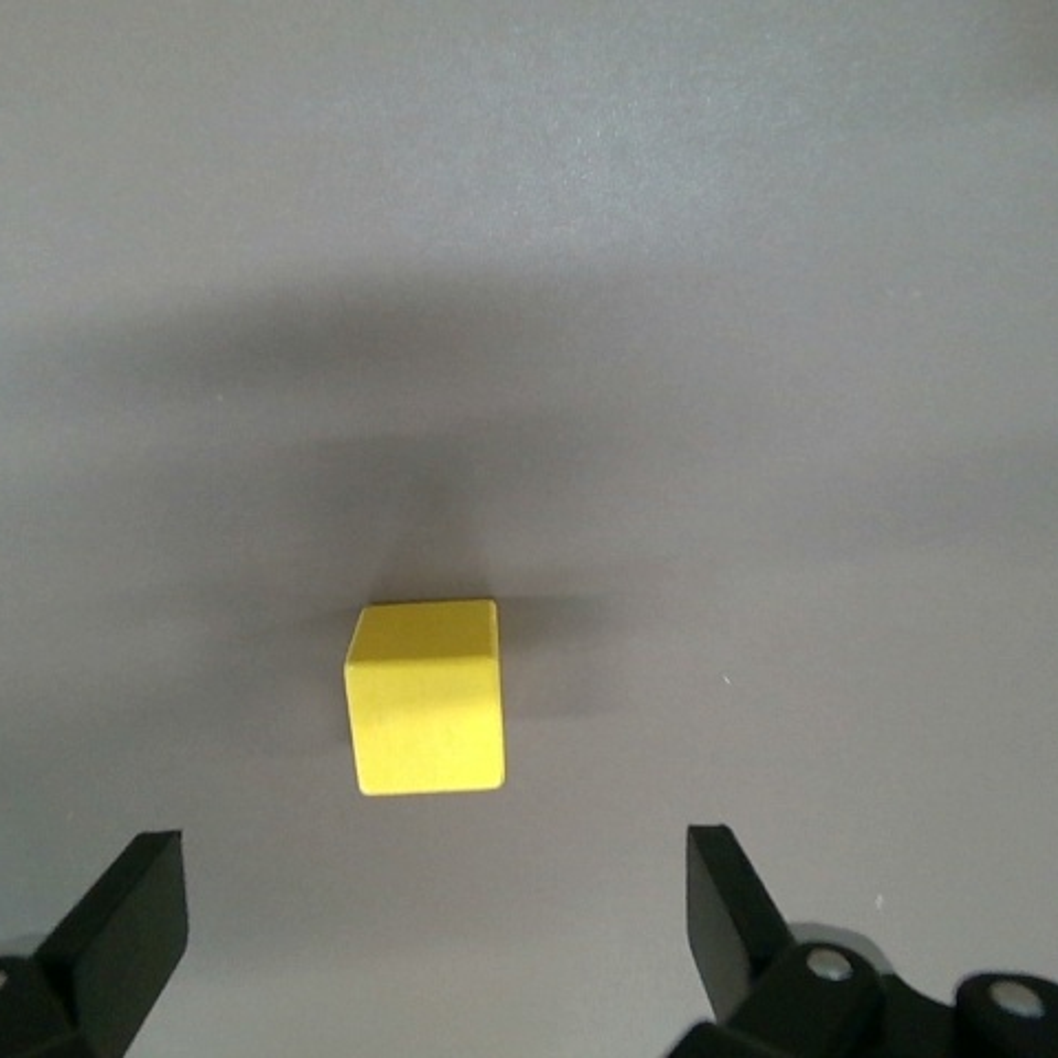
what depth is the block at
(in mm) A rough figure will do. Write numbers in words. two hundred seventy-eight millimetres
Set the gripper width for the block: how wide is it? (in mm) A rough figure will do. Write numbers in words. fifty millimetres
